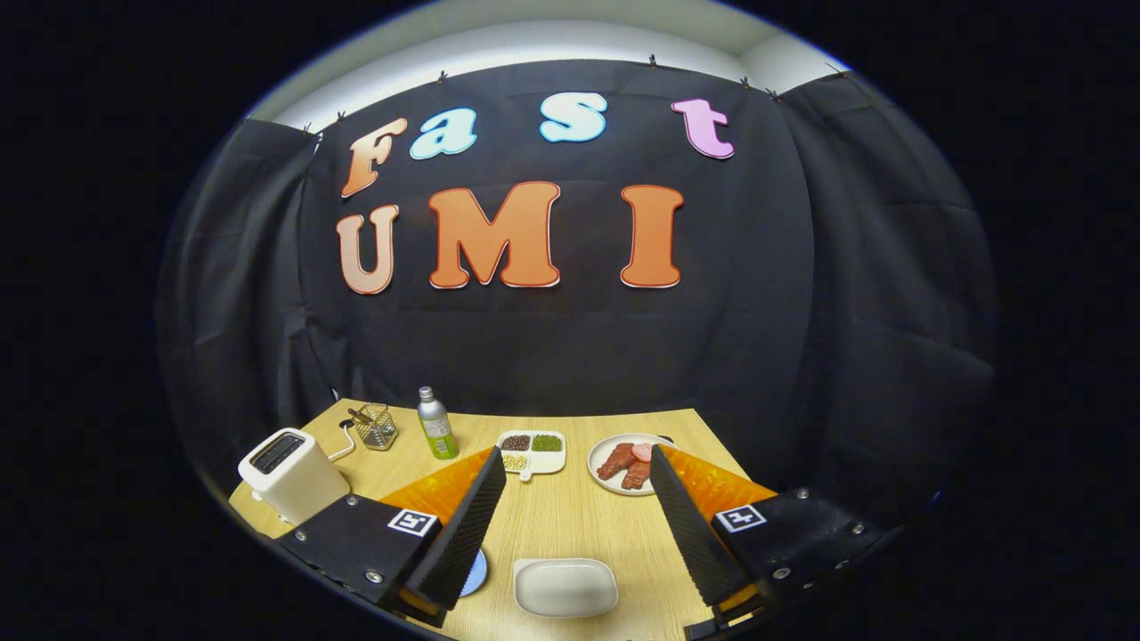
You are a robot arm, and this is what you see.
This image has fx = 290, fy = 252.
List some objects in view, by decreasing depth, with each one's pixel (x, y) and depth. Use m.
- orange letter: [650, 265]; 0.717 m
- orange letter: [347, 229]; 0.711 m
- orange letter: [521, 222]; 0.685 m
- light blue letter: [450, 132]; 0.606 m
- white round plate: [600, 452]; 0.586 m
- white divided tray: [538, 462]; 0.551 m
- brown meat piece: [622, 457]; 0.549 m
- wire basket: [378, 434]; 0.538 m
- green and silver bottle: [432, 415]; 0.515 m
- brown meat piece: [639, 472]; 0.504 m

